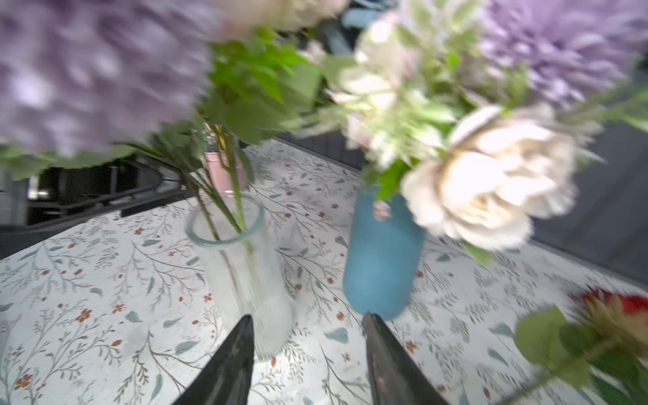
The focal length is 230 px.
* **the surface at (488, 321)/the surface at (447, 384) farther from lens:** The surface at (488, 321).
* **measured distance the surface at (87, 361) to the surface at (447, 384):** 0.45 m.
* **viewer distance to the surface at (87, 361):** 0.29 m.
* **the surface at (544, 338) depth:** 0.30 m.
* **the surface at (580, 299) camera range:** 0.34 m.
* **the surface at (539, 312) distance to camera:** 0.33 m.
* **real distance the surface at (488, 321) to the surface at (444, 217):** 0.33 m.
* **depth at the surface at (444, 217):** 0.10 m.
